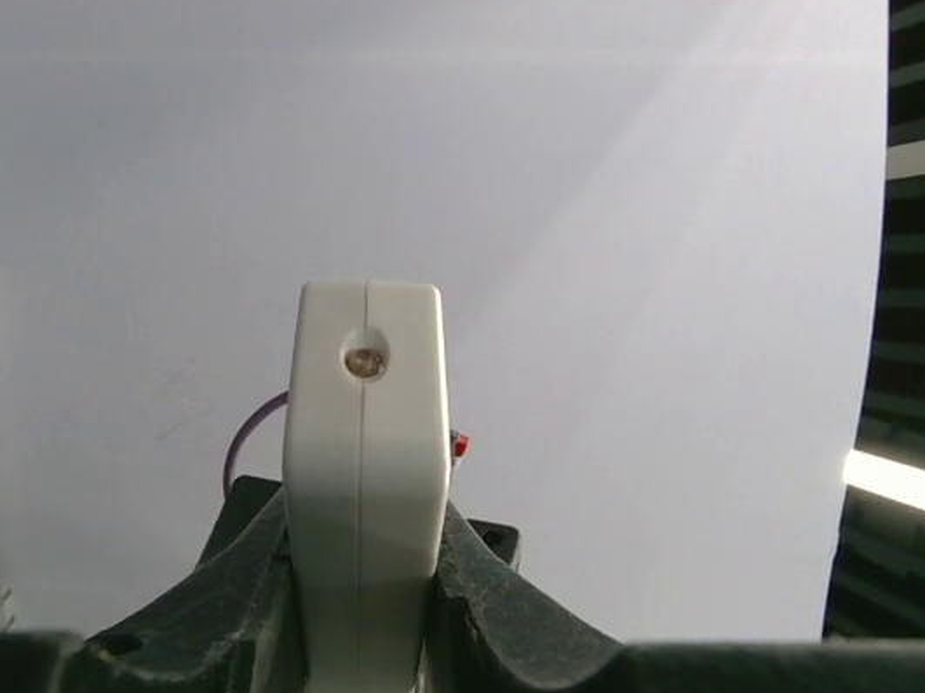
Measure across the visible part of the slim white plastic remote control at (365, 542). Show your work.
Actual size: about 1.9 cm
Opposite edges: (291, 541), (439, 544)
Size in pixels = sqrt((439 - 291)^2 + (544 - 541)^2) = 148 px
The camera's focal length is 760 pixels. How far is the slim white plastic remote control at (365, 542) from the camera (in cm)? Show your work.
Distance from the camera = focal length * actual size / size in pixels = 760 * 1.9 / 148 = 9.8 cm
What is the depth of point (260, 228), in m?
0.723
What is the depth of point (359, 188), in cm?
72.6
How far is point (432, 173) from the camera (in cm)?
73.1
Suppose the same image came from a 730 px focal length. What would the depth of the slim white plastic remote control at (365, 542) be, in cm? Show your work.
Distance from the camera = focal length * actual size / size in pixels = 730 * 1.9 / 148 = 9.4 cm
